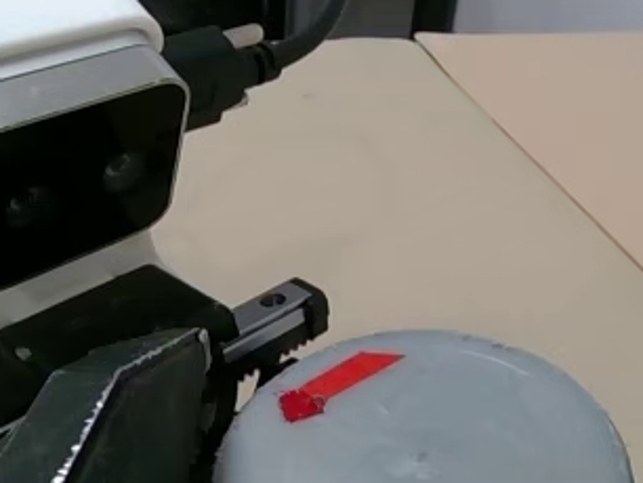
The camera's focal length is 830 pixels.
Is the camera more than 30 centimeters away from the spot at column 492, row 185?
Yep.
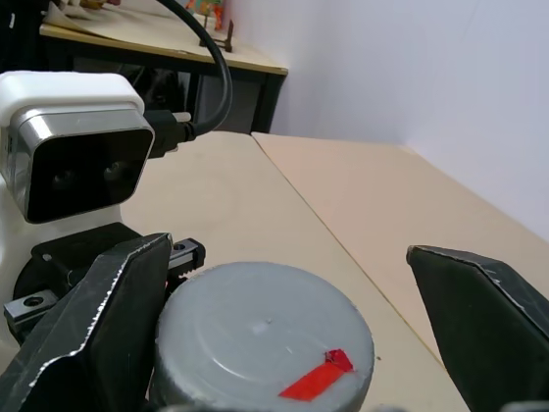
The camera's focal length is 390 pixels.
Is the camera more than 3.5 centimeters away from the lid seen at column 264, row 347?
Yep.
